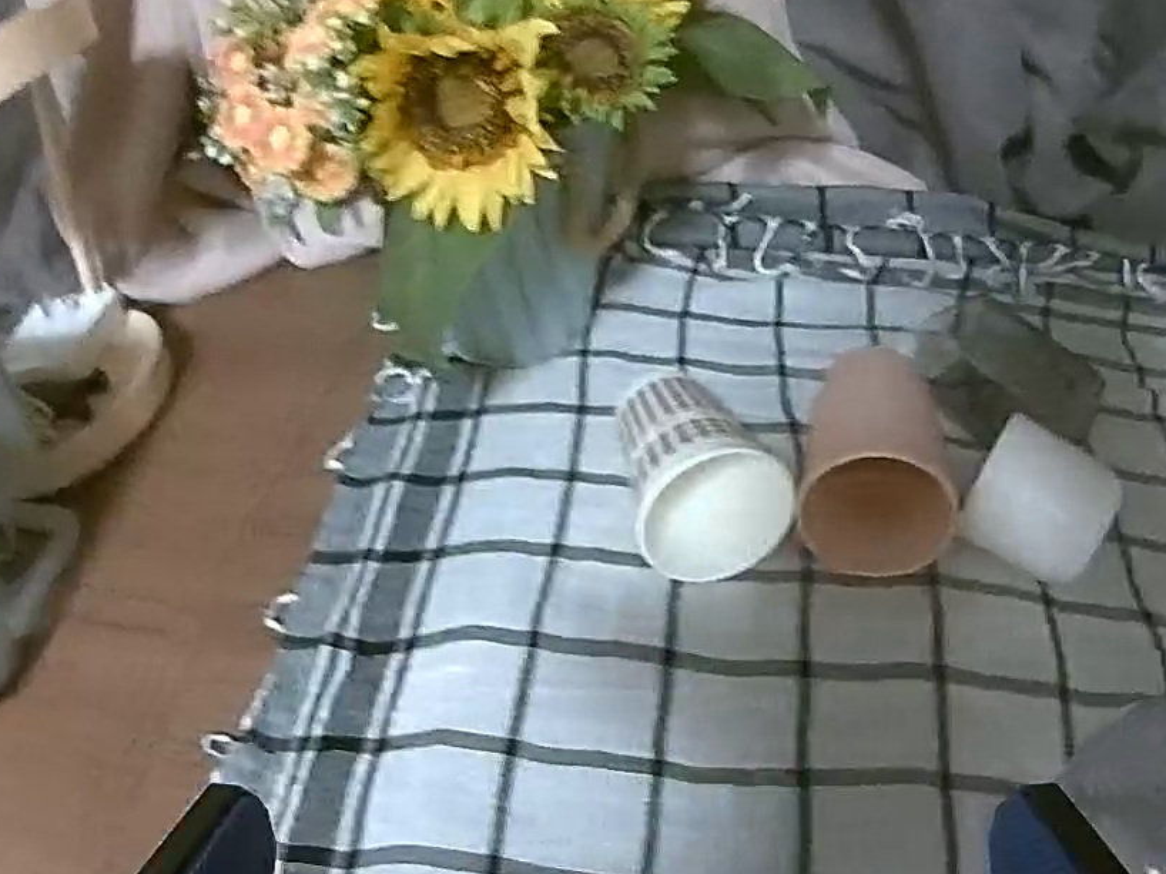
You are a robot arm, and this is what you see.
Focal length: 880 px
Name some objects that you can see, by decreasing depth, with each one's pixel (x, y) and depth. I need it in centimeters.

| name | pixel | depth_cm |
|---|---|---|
| gray flower vase | [532, 298] | 49.1 |
| brown paper cup | [878, 498] | 41.6 |
| white cup | [713, 502] | 39.1 |
| white cup | [1039, 501] | 36.8 |

